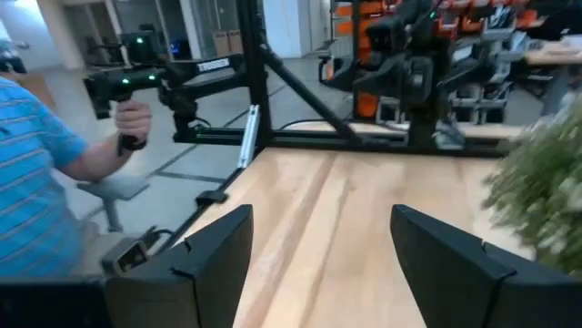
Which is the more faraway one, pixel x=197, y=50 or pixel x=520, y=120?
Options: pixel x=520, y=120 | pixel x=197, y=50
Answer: pixel x=197, y=50
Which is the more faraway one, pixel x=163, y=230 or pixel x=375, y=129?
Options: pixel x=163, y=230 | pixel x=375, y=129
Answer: pixel x=375, y=129
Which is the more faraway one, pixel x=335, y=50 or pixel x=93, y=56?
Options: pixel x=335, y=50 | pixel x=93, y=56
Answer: pixel x=93, y=56
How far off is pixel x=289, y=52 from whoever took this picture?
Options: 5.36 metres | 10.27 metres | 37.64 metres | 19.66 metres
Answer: 5.36 metres
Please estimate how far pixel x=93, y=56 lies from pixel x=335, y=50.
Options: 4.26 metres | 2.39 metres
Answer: 4.26 metres
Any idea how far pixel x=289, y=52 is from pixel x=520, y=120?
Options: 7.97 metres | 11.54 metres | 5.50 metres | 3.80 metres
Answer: 3.80 metres
